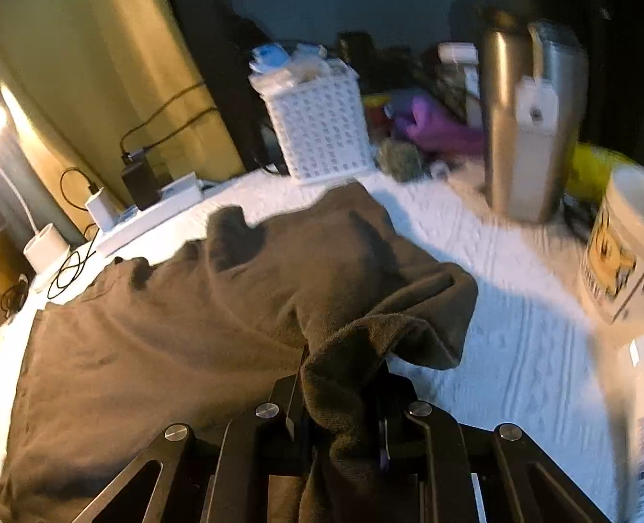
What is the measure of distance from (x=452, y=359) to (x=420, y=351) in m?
0.01

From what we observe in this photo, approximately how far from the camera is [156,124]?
334 mm

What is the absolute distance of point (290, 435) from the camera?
6.9 cm

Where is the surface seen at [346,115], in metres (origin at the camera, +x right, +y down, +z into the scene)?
(0.023, -0.151, 0.276)

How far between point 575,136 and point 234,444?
0.26 m

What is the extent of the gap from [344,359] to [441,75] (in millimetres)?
331

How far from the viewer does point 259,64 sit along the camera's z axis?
0.834 feet

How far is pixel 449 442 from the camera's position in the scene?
0.189 feet

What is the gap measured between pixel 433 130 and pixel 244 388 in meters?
0.28

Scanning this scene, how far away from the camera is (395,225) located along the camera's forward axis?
239mm

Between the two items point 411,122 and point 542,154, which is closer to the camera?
point 542,154

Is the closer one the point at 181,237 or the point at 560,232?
the point at 560,232

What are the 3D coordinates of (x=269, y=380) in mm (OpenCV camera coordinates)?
(-26, 58, 133)

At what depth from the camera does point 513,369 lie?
0.13 metres

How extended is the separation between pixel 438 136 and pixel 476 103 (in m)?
0.07

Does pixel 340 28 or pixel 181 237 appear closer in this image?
pixel 181 237

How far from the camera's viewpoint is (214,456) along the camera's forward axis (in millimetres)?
61

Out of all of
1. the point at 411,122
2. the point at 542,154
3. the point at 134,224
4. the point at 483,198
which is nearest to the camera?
the point at 542,154

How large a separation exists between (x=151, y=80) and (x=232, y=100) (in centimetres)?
12.1

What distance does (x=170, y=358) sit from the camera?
0.17m

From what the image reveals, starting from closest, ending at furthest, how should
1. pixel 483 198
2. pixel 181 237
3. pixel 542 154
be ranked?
pixel 542 154, pixel 483 198, pixel 181 237

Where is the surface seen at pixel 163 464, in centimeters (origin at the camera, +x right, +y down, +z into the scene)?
(-3.9, 4.8, 5.0)

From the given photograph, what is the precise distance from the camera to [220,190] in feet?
1.29
